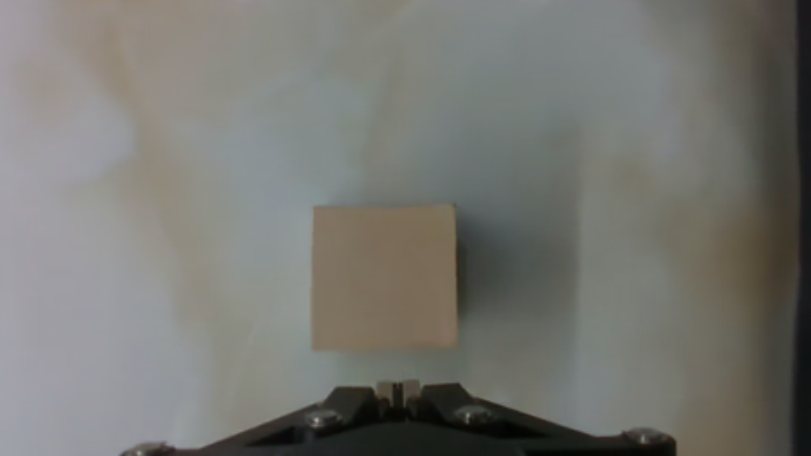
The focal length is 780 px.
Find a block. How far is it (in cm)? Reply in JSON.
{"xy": [385, 248], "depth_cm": 31.6}
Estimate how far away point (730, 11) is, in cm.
39.9
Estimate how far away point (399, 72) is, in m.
0.382
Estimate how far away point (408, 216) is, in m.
0.319
